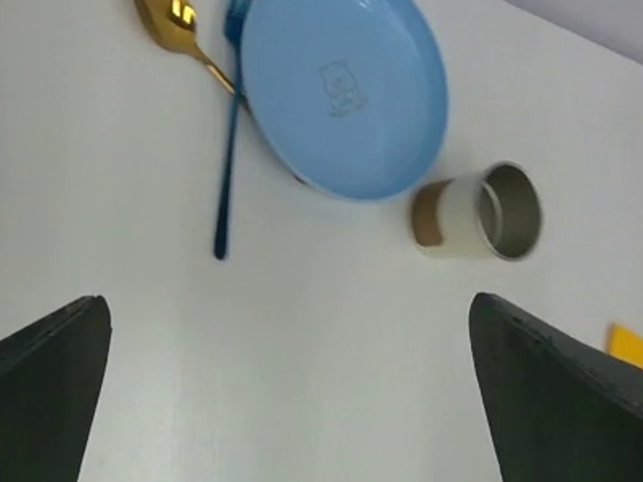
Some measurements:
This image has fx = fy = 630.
Suppose I mirror this picture across its horizontal axis. Would the metal-lined cup then appear on the left or right?
=> Right.
Suppose the photo fades out column by column, beginning on the right. Is the metal-lined cup gone before the middle of the picture?
=> Yes.
